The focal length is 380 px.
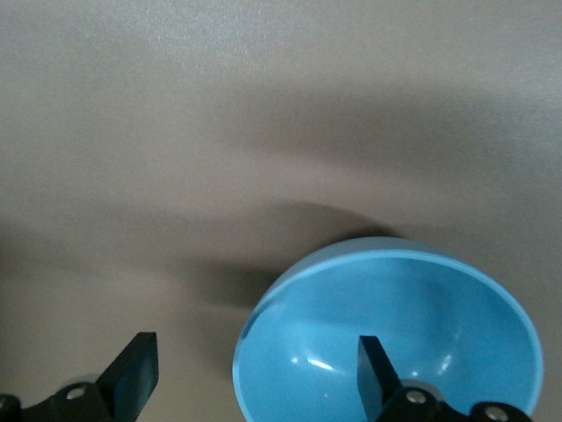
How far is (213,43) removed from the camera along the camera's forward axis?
178 millimetres

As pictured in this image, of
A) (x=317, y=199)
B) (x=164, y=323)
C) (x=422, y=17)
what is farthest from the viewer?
(x=164, y=323)

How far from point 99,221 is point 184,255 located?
5.1cm

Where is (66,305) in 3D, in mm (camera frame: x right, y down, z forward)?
(-133, 59, 235)

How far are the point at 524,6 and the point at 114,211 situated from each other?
221mm

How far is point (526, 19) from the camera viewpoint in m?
0.165

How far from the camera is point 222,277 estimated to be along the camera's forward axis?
0.220 m

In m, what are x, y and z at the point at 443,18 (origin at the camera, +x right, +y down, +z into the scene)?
(0.072, -0.085, 0.168)

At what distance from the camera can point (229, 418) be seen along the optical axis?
257mm

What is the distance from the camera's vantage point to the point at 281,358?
0.681 ft

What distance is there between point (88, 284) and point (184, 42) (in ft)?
0.493

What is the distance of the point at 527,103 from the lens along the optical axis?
17.7 centimetres

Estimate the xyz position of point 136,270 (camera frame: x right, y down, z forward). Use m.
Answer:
(-0.084, 0.035, 0.223)

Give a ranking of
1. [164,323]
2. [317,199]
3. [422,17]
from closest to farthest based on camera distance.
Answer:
[422,17] < [317,199] < [164,323]

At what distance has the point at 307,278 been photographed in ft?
0.682

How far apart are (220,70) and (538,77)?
0.146 metres

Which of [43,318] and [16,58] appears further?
[43,318]

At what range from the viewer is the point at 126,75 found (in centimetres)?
18.6

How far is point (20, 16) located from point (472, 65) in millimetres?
211

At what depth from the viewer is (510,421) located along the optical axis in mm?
95

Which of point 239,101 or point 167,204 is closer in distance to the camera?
point 239,101

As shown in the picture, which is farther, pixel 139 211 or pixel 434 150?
pixel 139 211

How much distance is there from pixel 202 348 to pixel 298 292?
0.078 meters
